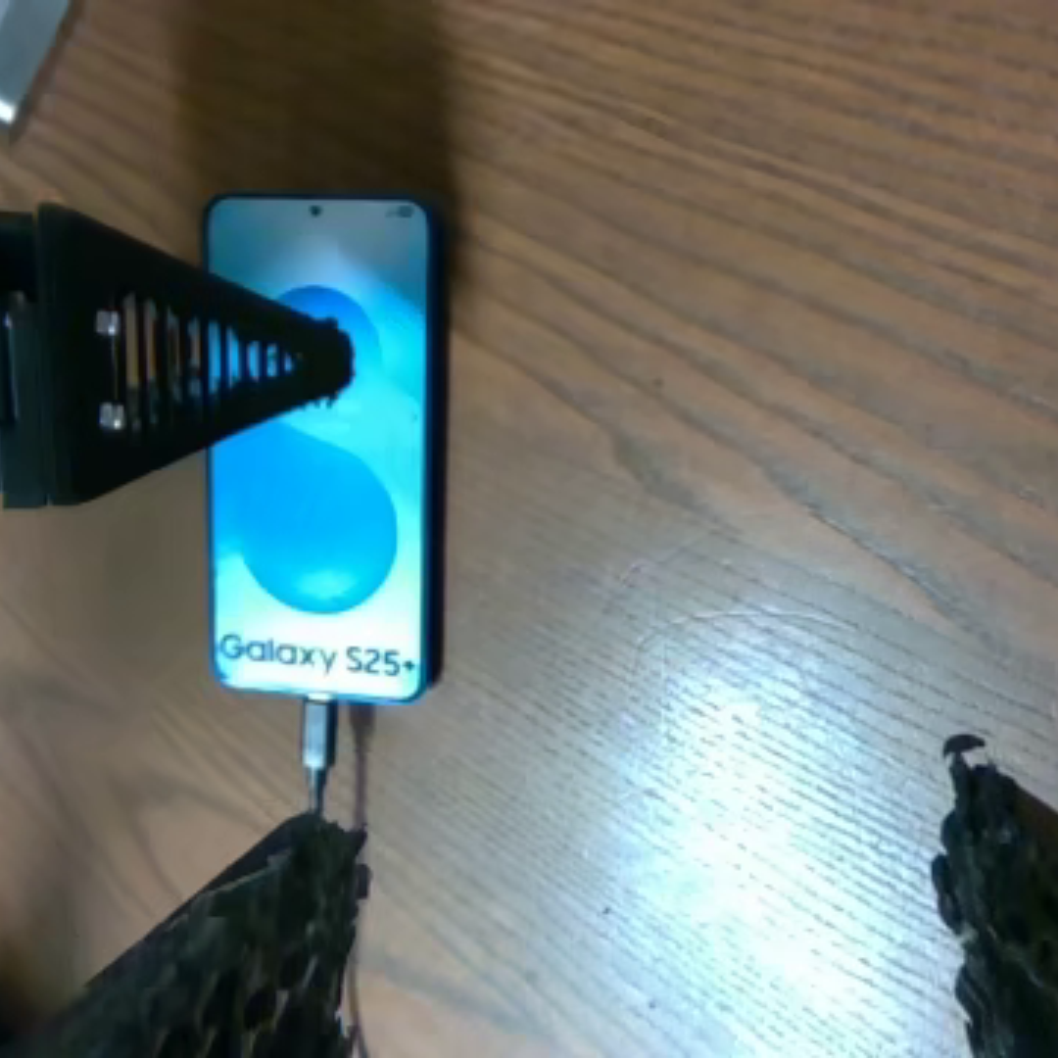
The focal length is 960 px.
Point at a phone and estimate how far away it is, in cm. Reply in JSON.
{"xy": [321, 480], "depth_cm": 29.9}
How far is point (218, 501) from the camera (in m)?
0.311
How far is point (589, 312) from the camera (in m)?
0.266
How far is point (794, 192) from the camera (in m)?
0.235
